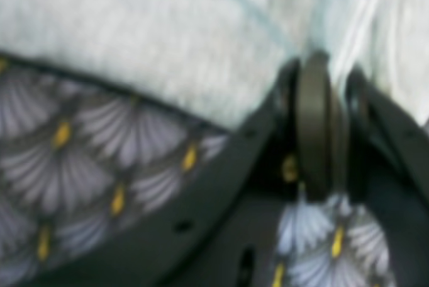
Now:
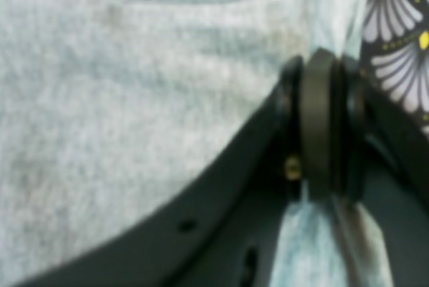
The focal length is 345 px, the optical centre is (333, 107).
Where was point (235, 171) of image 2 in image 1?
on the gripper
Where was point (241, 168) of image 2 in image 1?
on the gripper
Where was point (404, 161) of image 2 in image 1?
on the gripper
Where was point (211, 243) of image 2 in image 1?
on the gripper
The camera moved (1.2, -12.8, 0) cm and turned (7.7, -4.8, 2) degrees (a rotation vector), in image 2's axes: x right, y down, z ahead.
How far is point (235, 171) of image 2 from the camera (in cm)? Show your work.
In image 1: it moves with the camera, so can't triangulate
Depth ≈ 7.1 cm
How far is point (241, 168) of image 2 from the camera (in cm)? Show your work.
In image 1: it moves with the camera, so can't triangulate
Depth ≈ 7.2 cm
